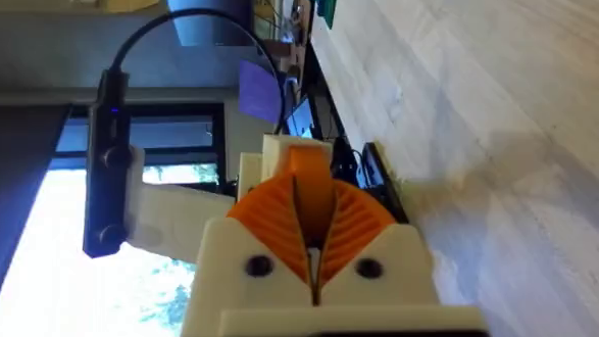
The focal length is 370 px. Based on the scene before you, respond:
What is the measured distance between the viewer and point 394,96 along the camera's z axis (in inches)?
17.56

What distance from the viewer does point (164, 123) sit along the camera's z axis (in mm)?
2828

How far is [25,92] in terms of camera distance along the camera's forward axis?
2.593 meters

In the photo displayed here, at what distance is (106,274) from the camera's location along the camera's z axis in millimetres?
2343

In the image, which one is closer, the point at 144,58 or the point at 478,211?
the point at 478,211

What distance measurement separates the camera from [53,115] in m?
2.567

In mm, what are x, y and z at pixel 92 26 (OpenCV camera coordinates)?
(-1351, -931, 2467)

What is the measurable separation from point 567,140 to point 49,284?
2667mm

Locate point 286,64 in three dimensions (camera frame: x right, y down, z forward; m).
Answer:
(-0.065, -0.513, 1.847)

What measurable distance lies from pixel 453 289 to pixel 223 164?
2.554 metres

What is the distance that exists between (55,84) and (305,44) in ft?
6.824

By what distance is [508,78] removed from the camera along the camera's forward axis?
0.852 feet

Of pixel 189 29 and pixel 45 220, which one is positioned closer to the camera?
pixel 189 29

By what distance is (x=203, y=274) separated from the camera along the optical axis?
137mm

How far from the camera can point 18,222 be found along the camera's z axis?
2.057 m

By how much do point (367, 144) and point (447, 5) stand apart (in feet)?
0.722

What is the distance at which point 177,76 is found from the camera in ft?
9.143

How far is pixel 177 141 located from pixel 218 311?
290.2 cm

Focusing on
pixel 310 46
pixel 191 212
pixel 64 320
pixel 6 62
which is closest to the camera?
pixel 191 212

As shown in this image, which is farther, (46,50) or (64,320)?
(46,50)

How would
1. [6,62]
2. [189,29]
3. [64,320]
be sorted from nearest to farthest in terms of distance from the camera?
[189,29]
[64,320]
[6,62]

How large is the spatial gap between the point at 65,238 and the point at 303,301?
8.779 ft

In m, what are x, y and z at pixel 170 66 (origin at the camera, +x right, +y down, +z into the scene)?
(-0.931, -0.738, 2.731)
